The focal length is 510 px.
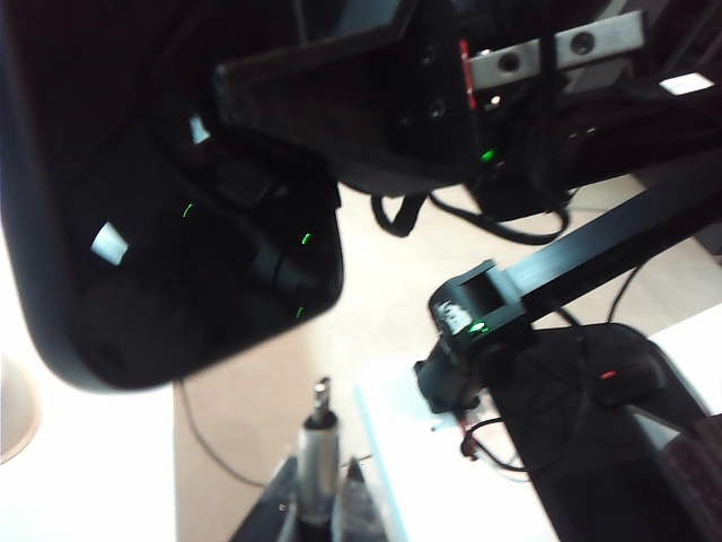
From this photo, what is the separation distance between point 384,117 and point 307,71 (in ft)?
0.129

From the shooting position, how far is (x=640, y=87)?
278 millimetres

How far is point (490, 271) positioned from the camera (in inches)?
15.68

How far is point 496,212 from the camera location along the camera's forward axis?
0.912 ft

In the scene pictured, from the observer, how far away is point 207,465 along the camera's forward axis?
1148mm

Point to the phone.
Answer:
(169,237)

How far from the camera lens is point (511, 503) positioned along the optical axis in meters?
0.452

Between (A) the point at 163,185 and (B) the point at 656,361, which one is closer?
(A) the point at 163,185

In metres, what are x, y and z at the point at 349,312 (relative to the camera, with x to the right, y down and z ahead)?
(-0.069, 0.128, 1.636)

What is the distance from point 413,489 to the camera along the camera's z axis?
16.95 inches

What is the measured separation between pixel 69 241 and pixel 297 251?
0.058m

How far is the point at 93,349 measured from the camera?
67 millimetres

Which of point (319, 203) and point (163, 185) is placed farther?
point (319, 203)

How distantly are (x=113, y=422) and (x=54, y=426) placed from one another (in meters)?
0.039

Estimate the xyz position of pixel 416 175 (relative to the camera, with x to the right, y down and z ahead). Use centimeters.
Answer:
(1.3, -2.8, 14.7)

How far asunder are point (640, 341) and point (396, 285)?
126.1cm

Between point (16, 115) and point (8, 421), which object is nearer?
point (16, 115)

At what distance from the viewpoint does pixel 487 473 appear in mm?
465
